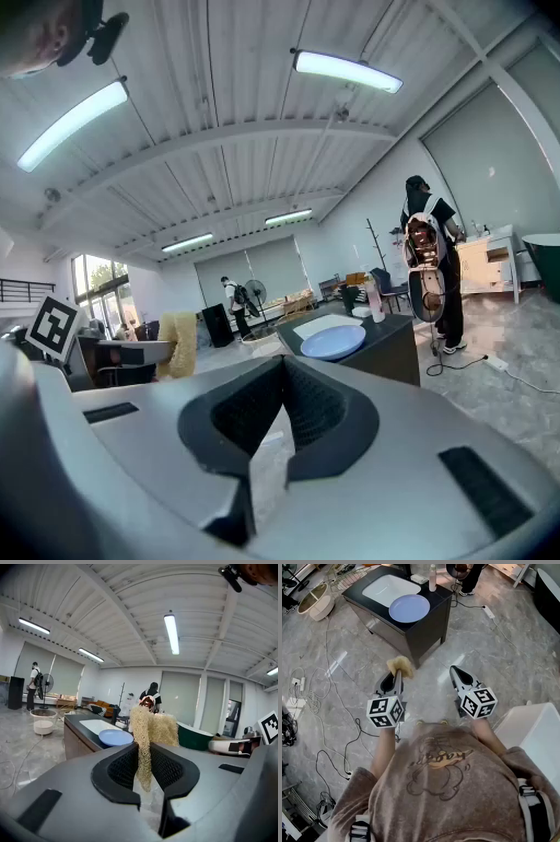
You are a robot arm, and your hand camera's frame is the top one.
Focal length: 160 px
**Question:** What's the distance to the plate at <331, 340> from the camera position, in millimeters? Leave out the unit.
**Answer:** 650

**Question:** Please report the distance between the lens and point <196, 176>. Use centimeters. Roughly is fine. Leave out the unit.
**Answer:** 204

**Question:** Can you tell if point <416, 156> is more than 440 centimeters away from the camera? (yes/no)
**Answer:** No.

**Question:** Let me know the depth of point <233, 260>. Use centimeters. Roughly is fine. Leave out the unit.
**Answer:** 481

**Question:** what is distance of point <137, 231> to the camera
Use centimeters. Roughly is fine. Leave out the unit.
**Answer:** 266

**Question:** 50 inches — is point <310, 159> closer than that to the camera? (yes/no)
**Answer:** No.

